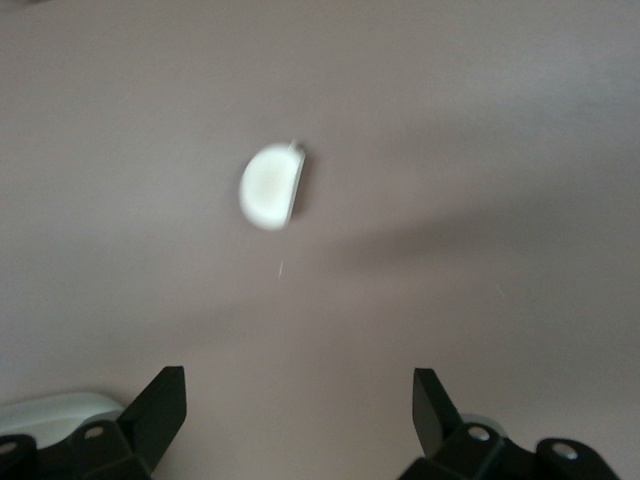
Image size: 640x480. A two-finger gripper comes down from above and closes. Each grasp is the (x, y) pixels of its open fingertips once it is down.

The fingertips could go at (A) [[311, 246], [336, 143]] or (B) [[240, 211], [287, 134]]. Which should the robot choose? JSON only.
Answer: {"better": "B", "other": "misses"}

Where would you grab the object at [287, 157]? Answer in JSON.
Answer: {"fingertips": [[236, 174], [309, 192]]}

